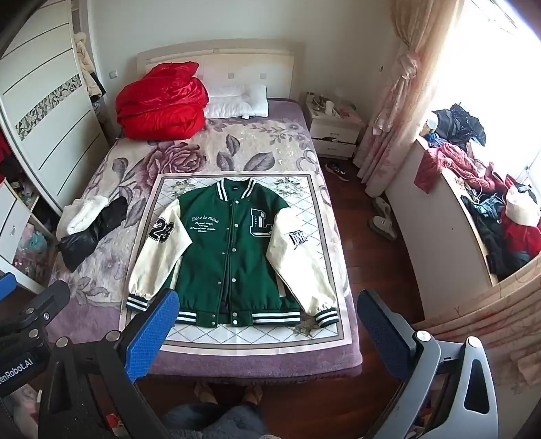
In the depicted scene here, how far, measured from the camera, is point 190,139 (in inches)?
47.90

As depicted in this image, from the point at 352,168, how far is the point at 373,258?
915mm

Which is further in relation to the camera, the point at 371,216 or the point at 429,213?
the point at 371,216

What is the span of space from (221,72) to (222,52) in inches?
6.87

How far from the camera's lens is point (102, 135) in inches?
57.94

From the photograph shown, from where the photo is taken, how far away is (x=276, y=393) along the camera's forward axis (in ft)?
2.674

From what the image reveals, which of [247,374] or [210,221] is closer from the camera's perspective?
[247,374]

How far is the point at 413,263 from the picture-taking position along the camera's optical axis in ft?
4.078

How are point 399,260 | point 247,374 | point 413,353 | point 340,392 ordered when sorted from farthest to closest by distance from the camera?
point 399,260 → point 340,392 → point 247,374 → point 413,353

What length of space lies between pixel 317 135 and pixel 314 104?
0.282 metres

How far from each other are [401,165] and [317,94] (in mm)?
963

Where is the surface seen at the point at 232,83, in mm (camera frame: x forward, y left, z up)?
(1468, 311, 1123)

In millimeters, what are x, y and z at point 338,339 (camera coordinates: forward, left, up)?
(627, -240, -417)

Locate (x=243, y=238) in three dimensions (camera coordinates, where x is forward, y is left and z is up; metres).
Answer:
(0.830, 0.107, -0.076)

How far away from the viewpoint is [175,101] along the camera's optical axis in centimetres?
105.9

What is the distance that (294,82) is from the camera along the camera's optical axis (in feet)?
4.992

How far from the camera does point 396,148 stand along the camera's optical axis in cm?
124.7

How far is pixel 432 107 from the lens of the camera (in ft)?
3.098

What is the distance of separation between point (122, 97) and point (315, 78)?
1524mm

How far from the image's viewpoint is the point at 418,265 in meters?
1.176

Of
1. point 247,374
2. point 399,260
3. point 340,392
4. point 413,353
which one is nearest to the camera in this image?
point 413,353

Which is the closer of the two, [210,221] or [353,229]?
[210,221]

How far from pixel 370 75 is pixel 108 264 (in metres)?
2.355
